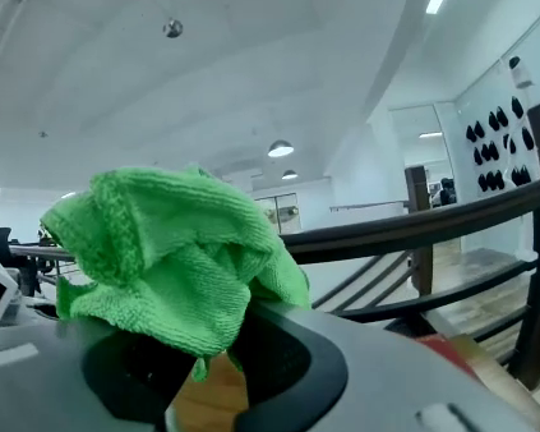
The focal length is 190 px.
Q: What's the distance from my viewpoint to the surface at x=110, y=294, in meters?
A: 0.058
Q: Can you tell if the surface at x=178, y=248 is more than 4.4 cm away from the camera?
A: Yes.
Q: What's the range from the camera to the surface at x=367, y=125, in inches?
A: 106.6
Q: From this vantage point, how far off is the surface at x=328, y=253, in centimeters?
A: 45.7
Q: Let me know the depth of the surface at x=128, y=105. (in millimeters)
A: 2497
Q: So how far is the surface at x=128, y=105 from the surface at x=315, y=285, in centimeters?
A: 402.0
